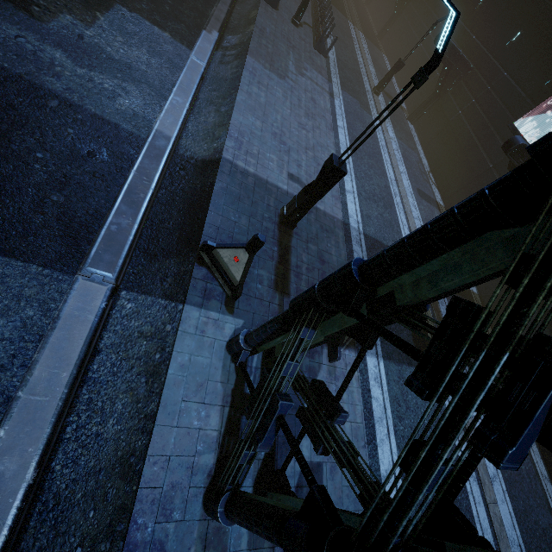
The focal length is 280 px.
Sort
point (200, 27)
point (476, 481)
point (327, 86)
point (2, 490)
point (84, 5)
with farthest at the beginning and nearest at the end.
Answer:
point (327, 86) → point (200, 27) → point (84, 5) → point (476, 481) → point (2, 490)

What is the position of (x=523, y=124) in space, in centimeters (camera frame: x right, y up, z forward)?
(1387, 850, 1549)

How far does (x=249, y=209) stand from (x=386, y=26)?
38164 millimetres

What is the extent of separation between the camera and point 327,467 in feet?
19.4

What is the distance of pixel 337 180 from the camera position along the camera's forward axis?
7.13 m

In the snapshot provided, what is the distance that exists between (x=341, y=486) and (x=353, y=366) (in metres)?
3.54

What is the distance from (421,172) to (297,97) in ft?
34.2

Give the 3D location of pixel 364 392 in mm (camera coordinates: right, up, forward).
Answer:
(2371, -3134, 7402)

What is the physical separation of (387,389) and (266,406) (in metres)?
5.35

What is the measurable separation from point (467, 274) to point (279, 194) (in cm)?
711

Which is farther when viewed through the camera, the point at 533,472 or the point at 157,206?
the point at 533,472

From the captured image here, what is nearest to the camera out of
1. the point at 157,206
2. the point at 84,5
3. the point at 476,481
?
the point at 157,206

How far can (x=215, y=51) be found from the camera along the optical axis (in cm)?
1318

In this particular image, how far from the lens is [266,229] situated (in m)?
8.14

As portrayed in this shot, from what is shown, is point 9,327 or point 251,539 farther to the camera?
point 9,327

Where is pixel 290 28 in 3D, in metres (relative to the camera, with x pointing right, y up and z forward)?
(0.89, 15.53, 17.28)

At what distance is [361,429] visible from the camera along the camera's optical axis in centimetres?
683

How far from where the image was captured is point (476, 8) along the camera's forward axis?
70.4 feet

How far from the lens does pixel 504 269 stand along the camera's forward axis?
282 centimetres

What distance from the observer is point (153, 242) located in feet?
23.2

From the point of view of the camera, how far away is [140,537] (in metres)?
3.94

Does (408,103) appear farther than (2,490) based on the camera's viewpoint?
Yes

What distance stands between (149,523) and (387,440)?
5675 mm
